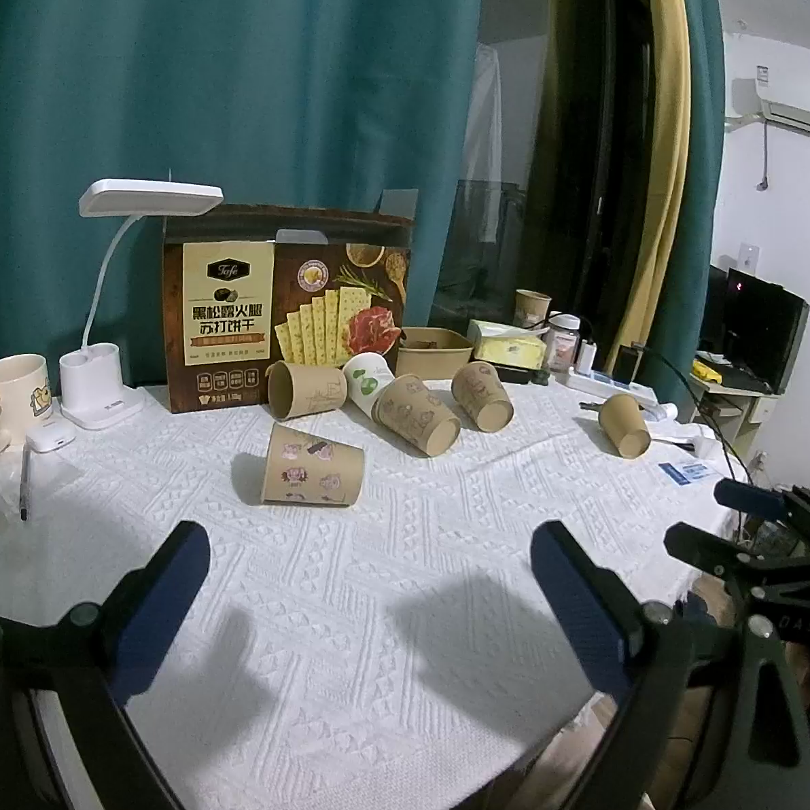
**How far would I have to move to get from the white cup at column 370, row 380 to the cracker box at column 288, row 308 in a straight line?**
13.7 centimeters

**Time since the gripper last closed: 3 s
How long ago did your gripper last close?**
3 seconds ago

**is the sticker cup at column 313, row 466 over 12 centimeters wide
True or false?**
false

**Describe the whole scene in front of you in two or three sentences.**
A table covered with a textured white cloth holds several paper cups lying on their sides, most of them brown, in front of a large cracker box. A white desk lamp and a mug stand on the left, and various small items are gathered toward the back right. Behind the table are teal and yellow curtains beside a dark window, with a monitor on a desk farther to the right.

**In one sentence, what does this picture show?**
It shows gripper jaws over a white-clothed table with toppled paper cups, a cracker box and a white desk lamp, in a room with teal curtains.

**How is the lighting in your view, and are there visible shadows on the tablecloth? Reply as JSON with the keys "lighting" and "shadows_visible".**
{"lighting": "indoor light, with a dark window behind", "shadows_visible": true}

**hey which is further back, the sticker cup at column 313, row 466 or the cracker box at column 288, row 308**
the cracker box

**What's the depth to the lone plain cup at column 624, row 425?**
50.5 centimeters

